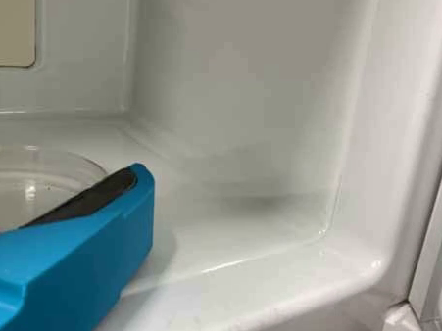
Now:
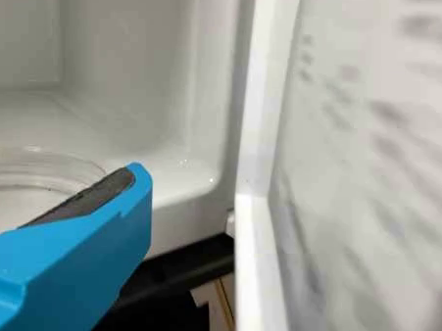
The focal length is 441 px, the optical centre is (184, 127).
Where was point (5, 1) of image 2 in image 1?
[78, 17]
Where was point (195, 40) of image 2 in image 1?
[359, 71]
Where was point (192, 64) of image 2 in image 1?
[350, 102]
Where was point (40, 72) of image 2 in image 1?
[108, 100]
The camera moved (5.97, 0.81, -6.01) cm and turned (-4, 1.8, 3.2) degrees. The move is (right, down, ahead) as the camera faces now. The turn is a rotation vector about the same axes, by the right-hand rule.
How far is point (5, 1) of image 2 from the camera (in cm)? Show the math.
Same point in image 1: (78, 17)
Lens distortion: small
With the camera's turn undone = (78, 17) rotated by (4, -1.8, -3.2) degrees = (54, -11)
Parallax in x = 54 - 5 = 49 px
Pixels from centre = 54 - 184 = -130 px
Depth = (focal length * move right - pixels from centre * move ahead) / parallax = (441 * 5.97 - (-130) * (-6.01)) / 49 = (2632.77 - 781.3) / 49 = 1851.47 / 49 = 37.8 cm
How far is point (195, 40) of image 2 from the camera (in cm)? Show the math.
Same point in image 1: (359, 71)
Lens distortion: small
With the camera's turn undone = (359, 71) rotated by (4, -1.8, -3.2) degrees = (341, 31)
Parallax in x = 341 - 195 = 146 px
Pixels from centre = 341 - 184 = 157 px
Depth = (focal length * move right - pixels from centre * move ahead) / parallax = (441 * 5.97 - 157 * (-6.01)) / 146 = (2632.77 - (-943.57)) / 146 = 3576.34 / 146 = 24.5 cm
